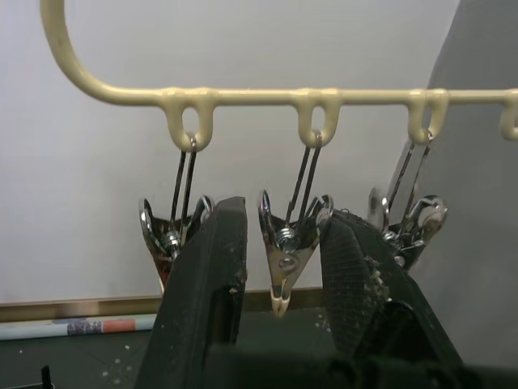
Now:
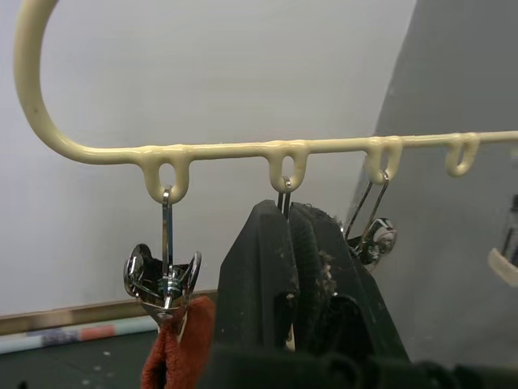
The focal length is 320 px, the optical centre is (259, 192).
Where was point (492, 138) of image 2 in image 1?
out of view
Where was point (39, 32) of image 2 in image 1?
out of view
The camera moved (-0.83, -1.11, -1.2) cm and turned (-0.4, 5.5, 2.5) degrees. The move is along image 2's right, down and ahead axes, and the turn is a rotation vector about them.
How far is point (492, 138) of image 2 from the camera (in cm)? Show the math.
Same point in image 1: out of view, so can't triangulate
Estimated depth: about 17.5 cm
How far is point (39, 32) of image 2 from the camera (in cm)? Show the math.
Same point in image 1: out of view, so can't triangulate
Estimated depth: about 9.6 cm
